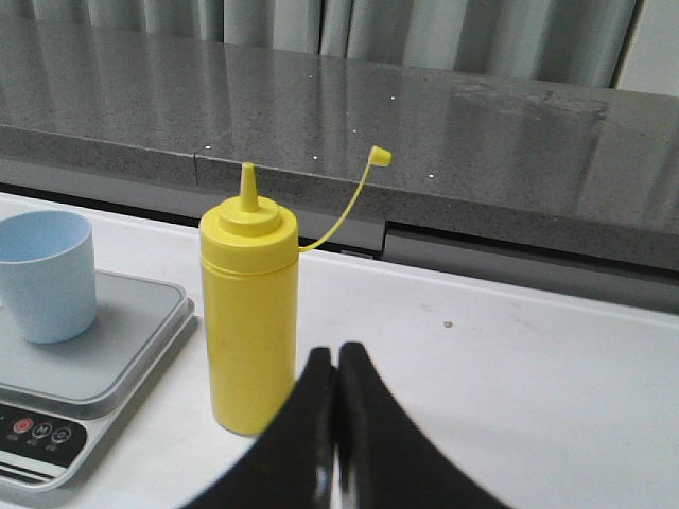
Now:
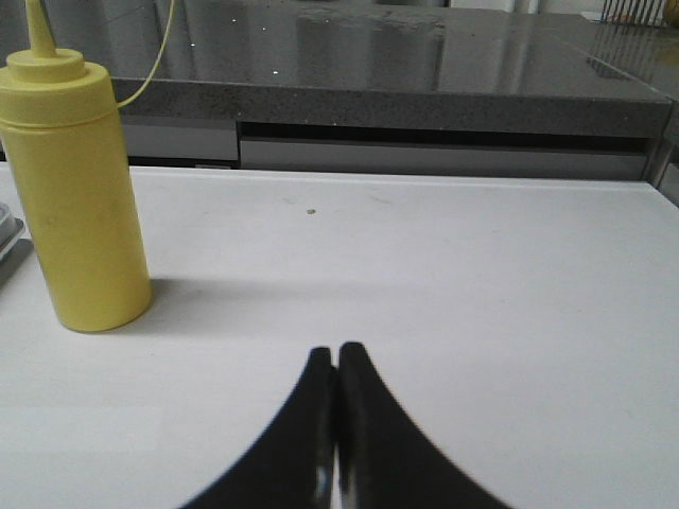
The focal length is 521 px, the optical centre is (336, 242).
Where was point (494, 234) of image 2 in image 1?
[647, 389]
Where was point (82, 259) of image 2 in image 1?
[246, 374]
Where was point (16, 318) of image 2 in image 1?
[181, 406]
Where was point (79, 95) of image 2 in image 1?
[273, 250]
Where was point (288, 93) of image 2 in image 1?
[441, 203]
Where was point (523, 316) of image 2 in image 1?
out of view
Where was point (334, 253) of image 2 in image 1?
[470, 383]
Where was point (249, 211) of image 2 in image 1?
[388, 314]
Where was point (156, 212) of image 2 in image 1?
[303, 302]
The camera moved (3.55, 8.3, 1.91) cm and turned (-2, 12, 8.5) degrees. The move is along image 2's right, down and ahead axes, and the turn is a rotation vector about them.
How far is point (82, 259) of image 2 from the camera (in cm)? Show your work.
Match in image 1: (246, 374)
Lens distortion: small
Without the rotation = (246, 374) rotated by (2, -12, -8.5) degrees = (150, 382)
Parallax in y = 382 − 259 = 123 px
Pixels from centre = 382 − 242 = 140 px
Depth = (focal length × move down − pixels from centre × move ahead) / parallax = (521 × 8.3 − 140 × 1.91) / 123 = (4324.3 − 267.4) / 123 = 4056.9 / 123 = 33.0 cm
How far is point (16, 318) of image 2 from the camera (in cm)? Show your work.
Match in image 1: (181, 406)
Lens distortion: small
Without the rotation = (181, 406) rotated by (2, -12, -8.5) degrees = (83, 430)
Parallax in y = 430 − 318 = 112 px
Pixels from centre = 430 − 242 = 188 px
Depth = (focal length × move down − pixels from centre × move ahead) / parallax = (521 × 8.3 − 188 × 1.91) / 112 = (4324.3 − 359.08) / 112 = 3965.22 / 112 = 35.4 cm
